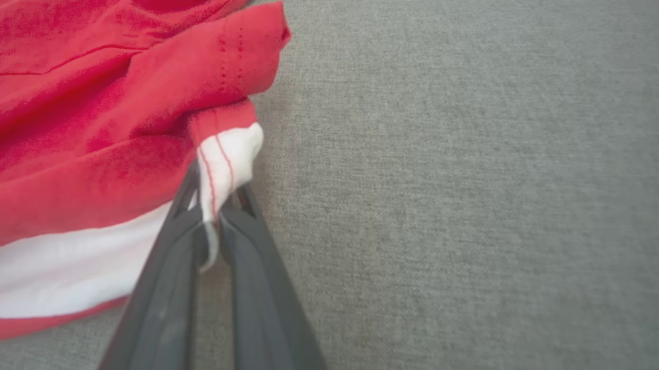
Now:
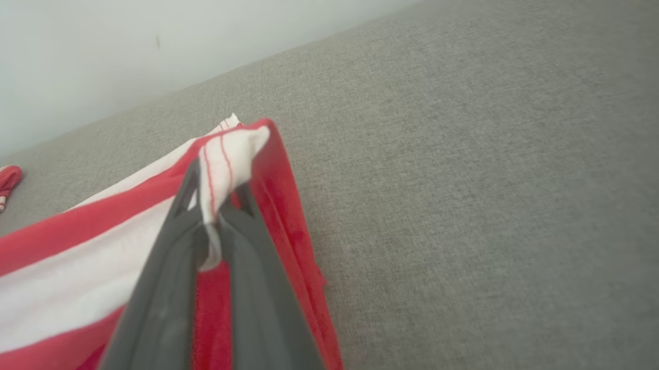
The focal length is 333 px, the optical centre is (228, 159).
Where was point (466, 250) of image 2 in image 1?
[524, 31]
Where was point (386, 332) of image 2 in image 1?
[444, 64]
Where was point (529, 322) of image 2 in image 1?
[573, 72]
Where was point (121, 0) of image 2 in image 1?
out of view
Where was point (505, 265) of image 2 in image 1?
[556, 43]
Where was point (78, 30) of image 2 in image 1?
out of view
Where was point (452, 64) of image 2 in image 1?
out of view
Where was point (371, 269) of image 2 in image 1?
[436, 31]
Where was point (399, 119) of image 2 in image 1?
out of view
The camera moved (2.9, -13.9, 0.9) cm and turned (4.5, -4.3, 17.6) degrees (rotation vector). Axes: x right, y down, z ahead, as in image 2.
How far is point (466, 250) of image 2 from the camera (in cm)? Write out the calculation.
Match in image 1: (524, 31)
Lens distortion: too large to triangulate
Estimated depth ≈ 15.1 cm
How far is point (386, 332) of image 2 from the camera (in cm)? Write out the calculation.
Match in image 1: (444, 64)
Lens distortion: small
Corrected for the turn = (444, 64) rotated by (-4.5, 4.3, -17.6) degrees = (438, 22)
Parallax in y = 22 - 332 = -310 px
Pixels from centre = 22 - 159 = -137 px
Depth = (focal length * move down - pixels from centre * move ahead) / parallax = (333 * (-13.9) - (-137) * 0.9) / (-310) = (-4628.7 - (-123.3)) / (-310) = -4505.4 / (-310) = 14.5 cm
